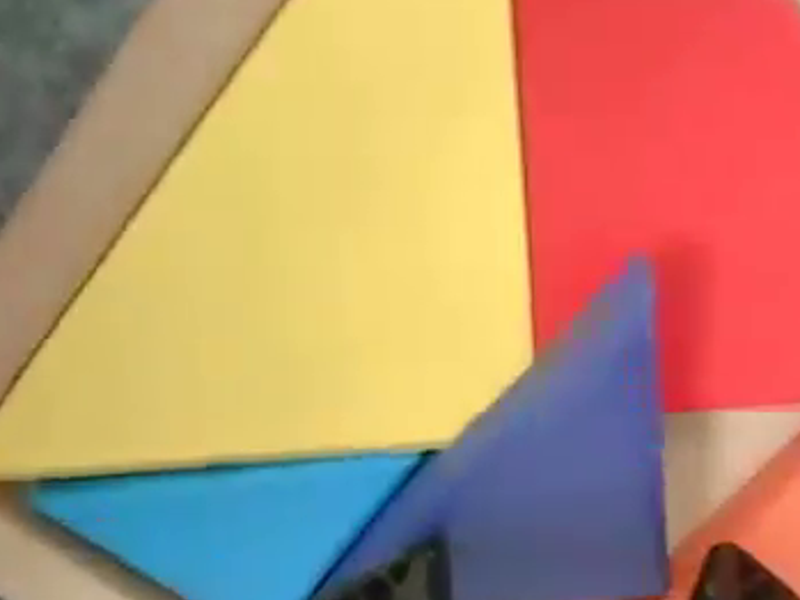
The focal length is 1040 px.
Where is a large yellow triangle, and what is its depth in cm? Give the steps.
Position in the image: (326, 253)
Edges: (188, 140), (516, 375)
Span in the image = √((516 - 188)² + (375 - 140)²) = 403 px
Physical span ≈ 4.7 cm
Distance from the camera = focal length · physical span / span in the image = 1040 · 4.7 / 403 = 12.1 cm
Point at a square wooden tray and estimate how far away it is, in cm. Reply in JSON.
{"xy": [81, 207], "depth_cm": 12.4}
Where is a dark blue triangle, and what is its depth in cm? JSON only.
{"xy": [558, 484], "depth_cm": 12.9}
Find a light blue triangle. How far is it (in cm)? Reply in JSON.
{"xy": [225, 530], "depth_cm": 14.0}
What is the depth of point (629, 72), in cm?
11.5
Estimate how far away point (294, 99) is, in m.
0.118
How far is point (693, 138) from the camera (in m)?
0.118
